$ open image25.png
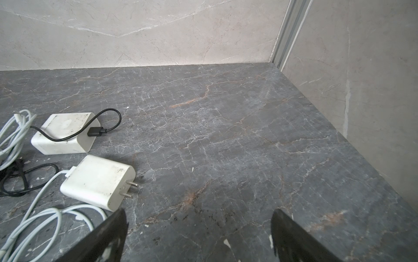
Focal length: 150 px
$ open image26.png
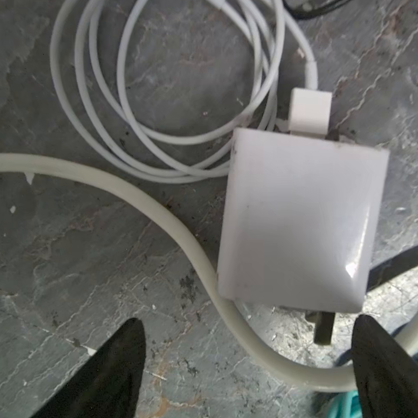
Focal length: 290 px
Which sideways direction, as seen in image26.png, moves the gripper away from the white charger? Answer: left
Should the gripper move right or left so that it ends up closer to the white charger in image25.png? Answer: left
